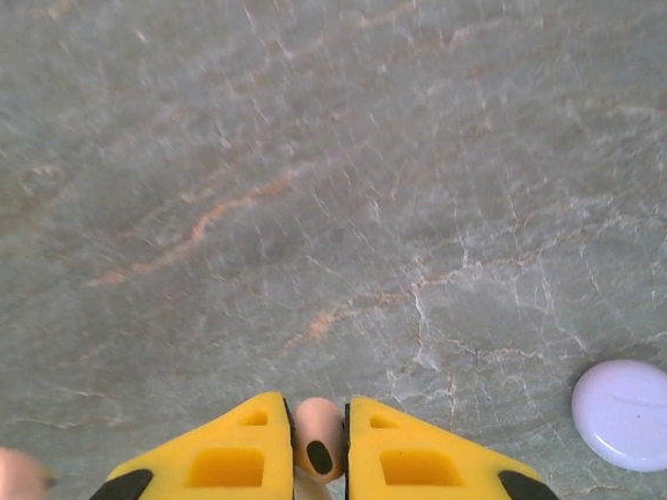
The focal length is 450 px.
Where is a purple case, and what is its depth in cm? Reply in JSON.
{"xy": [632, 414], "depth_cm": 20.3}
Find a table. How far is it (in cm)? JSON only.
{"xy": [297, 151], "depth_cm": 31.2}
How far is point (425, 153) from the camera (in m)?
0.28
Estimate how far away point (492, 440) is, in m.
0.24
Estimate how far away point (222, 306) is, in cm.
30.2
